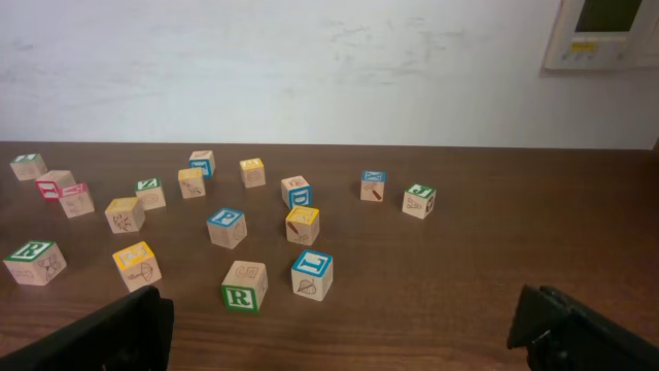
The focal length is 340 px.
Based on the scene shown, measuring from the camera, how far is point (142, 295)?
0.271 ft

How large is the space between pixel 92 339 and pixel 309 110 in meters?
0.56

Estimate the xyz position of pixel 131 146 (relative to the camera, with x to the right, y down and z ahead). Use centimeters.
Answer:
(-36.7, -7.1, 62.3)

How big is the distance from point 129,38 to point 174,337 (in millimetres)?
500

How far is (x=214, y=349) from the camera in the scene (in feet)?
0.87

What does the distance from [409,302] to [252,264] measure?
0.15 meters

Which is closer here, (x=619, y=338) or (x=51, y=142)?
(x=619, y=338)

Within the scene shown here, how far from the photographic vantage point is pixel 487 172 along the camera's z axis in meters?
0.53

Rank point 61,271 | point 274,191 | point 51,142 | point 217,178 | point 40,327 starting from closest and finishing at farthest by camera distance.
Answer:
point 40,327 < point 61,271 < point 274,191 < point 217,178 < point 51,142

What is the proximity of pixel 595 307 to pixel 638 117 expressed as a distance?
0.48 metres

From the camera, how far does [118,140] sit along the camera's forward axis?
2.111ft

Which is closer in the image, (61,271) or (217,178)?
(61,271)

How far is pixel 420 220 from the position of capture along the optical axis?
42.1cm

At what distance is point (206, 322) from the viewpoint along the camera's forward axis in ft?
0.95

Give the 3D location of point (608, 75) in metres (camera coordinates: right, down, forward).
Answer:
(0.469, -0.181, 0.552)

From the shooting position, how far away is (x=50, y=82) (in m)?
0.59

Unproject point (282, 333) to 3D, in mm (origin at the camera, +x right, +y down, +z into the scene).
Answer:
(-37, 125, 280)

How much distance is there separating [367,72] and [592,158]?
0.42m

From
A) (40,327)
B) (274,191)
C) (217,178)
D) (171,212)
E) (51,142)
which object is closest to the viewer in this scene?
(40,327)

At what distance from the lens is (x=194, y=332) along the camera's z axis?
0.28 meters

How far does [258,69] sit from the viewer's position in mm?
567

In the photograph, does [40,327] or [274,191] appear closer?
[40,327]

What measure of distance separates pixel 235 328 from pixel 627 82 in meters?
0.71
